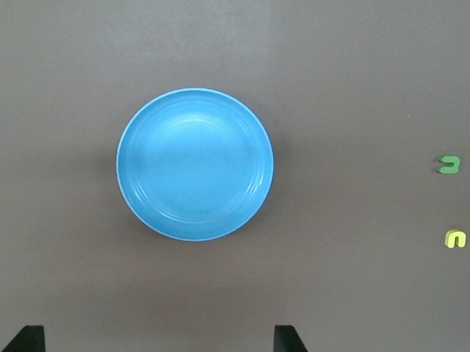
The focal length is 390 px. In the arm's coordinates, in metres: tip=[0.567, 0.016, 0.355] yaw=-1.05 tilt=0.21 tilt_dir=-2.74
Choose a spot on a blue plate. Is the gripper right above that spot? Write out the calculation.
Blue plate: pixel (196, 154)
Where the gripper would land: (183, 154)
Gap right in the image ≈ 0.016 m
Gap up in the image ≈ -0.001 m
Image right, in the arm's axes = (cos(yaw), sin(yaw)) = (cos(-1.05), sin(-1.05)) = (0.498, -0.867)
Image up, in the arm's axes = (-sin(yaw), cos(yaw)) = (0.867, 0.498)
Move = gap right × image right + gap up × image up = 0.016 × (0.498, -0.867) + (-0.001) × (0.867, 0.498) = (0.007, -0.014) m
Target = tip + move = (0.567, 0.016) + (0.007, -0.014) = (0.574, 0.002) m
Length of the move = √(0.007² + (-0.014)²) = 0.016 m
Lined up (within 0.02 m)? 0.016 < 0.02, so yes
